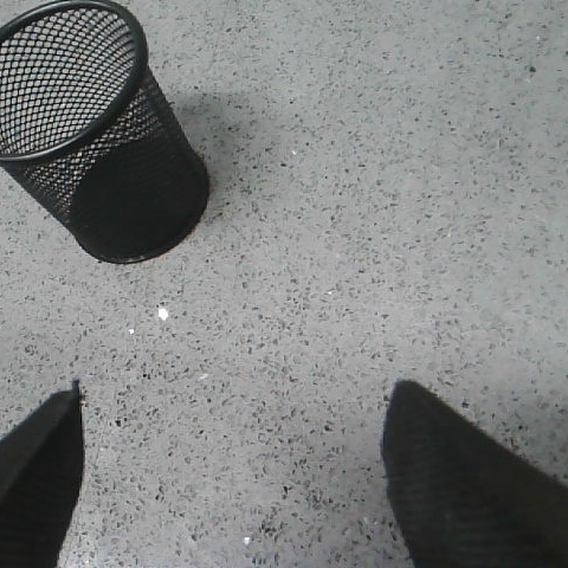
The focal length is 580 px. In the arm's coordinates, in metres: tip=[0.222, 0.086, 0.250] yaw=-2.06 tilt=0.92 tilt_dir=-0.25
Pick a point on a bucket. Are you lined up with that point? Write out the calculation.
Bucket: at (81, 131)
Where the gripper would land if lowered vertically: (344, 512)
Offset right in the picture ≈ -0.069 m
Offset up in the picture ≈ 0.128 m
Picture right, in the arm's axes = (cos(yaw), sin(yaw)) = (cos(-2.06), sin(-2.06)) = (-0.470, -0.883)
Picture up, in the arm's axes = (-sin(yaw), cos(yaw)) = (0.883, -0.470)
Move = offset right · picture right + offset up · picture up = -0.069 · (-0.470, -0.883) + 0.128 · (0.883, -0.470) = (0.145, 0.001) m
New position = tip + move = (0.222, 0.086) + (0.145, 0.001) = (0.367, 0.087) m
Distance to move = √(0.145² + 0.001²) = 0.145 m
Lined up (within 0.02 m)? 0.145 ≥ 0.02, so no
